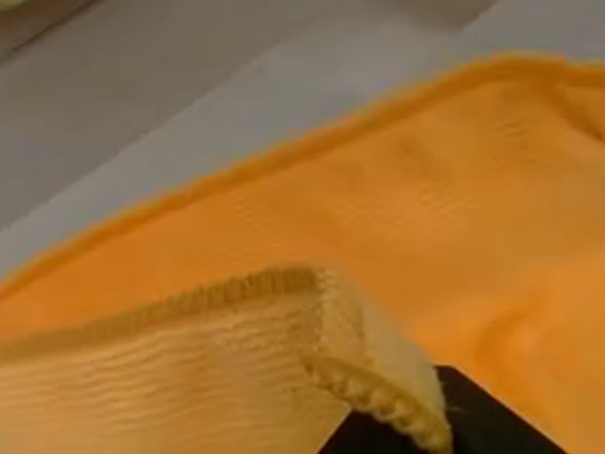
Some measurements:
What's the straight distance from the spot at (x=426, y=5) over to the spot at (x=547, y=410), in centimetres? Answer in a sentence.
The actual distance between the spot at (x=426, y=5) and the spot at (x=547, y=410) is close to 20.6 centimetres.
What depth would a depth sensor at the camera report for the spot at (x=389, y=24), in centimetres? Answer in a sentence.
The distance between the lens and the spot at (x=389, y=24) is 35.2 centimetres.
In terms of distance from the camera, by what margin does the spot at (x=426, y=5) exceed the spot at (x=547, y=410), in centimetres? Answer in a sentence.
The extra depth of the spot at (x=426, y=5) over the spot at (x=547, y=410) is 11.7 centimetres.
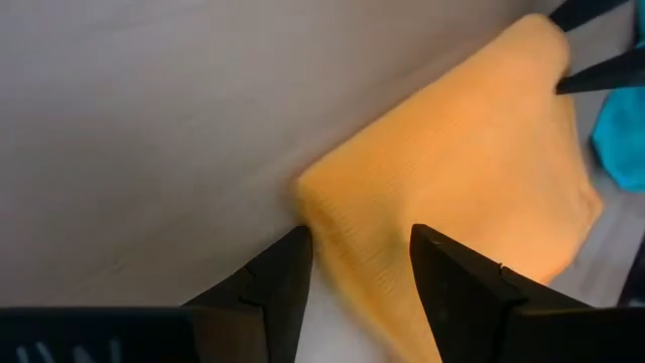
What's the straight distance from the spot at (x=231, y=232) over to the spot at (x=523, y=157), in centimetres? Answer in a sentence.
The actual distance between the spot at (x=231, y=232) and the spot at (x=523, y=157) is close to 15.2 centimetres.
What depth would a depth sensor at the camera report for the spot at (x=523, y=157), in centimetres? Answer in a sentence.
The distance between the lens and the spot at (x=523, y=157) is 16.7 centimetres.
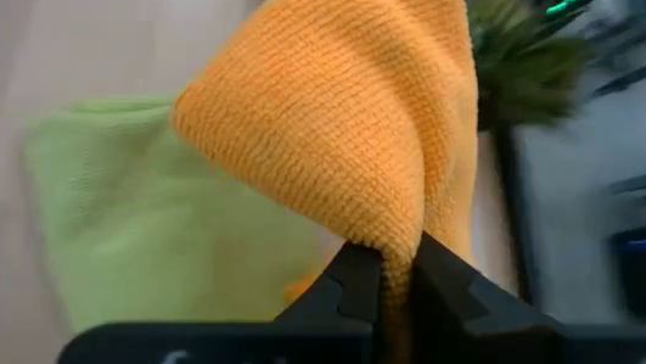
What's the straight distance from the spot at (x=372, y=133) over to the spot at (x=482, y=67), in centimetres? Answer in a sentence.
The actual distance between the spot at (x=372, y=133) and the spot at (x=482, y=67) is close to 18.9 centimetres.
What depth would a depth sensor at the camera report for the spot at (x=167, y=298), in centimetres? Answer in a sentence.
The distance between the lens and the spot at (x=167, y=298) is 17.4 centimetres.
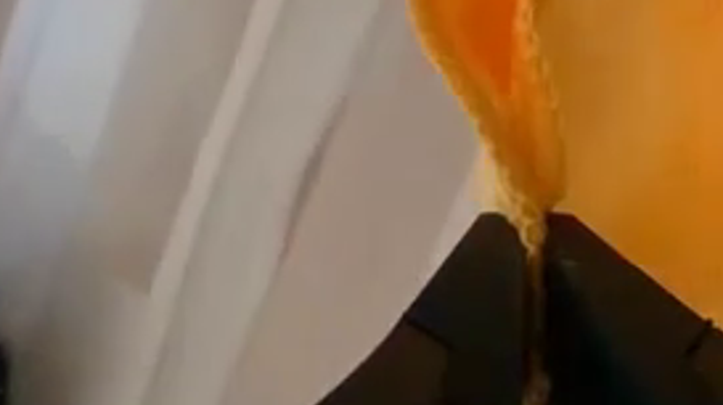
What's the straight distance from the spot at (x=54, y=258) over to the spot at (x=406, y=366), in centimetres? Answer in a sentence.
The actual distance between the spot at (x=54, y=258) and the spot at (x=406, y=366) is close to 29.6 centimetres.
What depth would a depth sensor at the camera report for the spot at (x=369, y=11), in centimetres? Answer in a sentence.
The distance between the lens and the spot at (x=369, y=11) is 25.8 centimetres.
